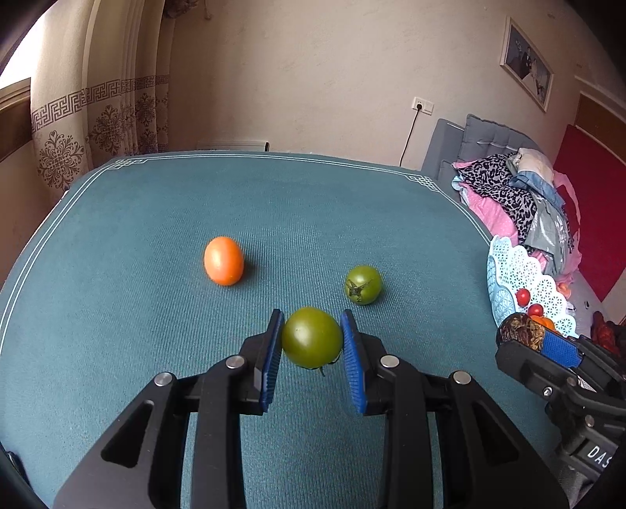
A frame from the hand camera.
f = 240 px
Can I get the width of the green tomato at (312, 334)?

~28 millimetres.

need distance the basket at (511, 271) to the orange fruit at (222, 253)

~385 millimetres.

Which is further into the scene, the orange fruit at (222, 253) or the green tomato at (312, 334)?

The orange fruit.

